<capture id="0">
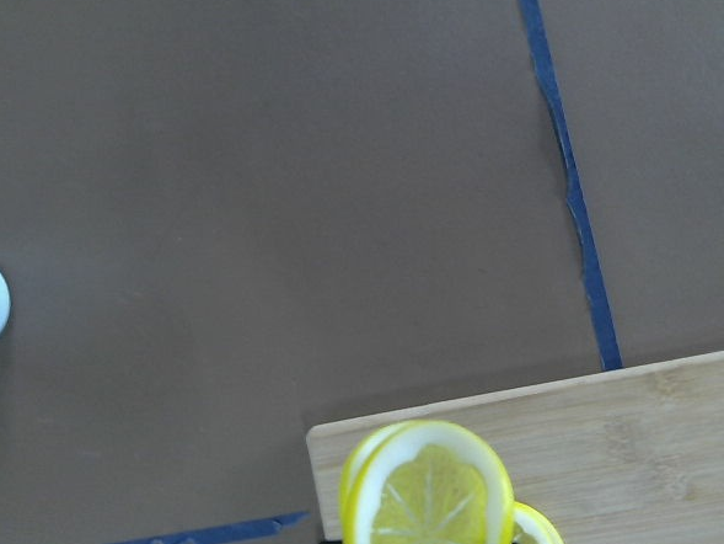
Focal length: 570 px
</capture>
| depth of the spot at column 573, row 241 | 30.4 centimetres. |
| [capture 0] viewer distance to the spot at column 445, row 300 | 31.3 centimetres. |
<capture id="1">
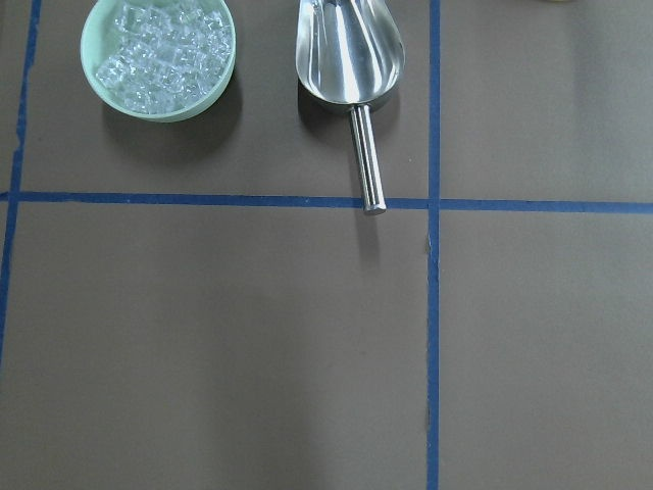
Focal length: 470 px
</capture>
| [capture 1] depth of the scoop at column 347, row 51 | 43.0 centimetres. |
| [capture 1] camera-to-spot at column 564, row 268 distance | 42.8 centimetres. |
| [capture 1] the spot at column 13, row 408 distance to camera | 43.0 centimetres. |
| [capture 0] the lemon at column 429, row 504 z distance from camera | 13.7 centimetres. |
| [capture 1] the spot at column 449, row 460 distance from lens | 41.3 centimetres. |
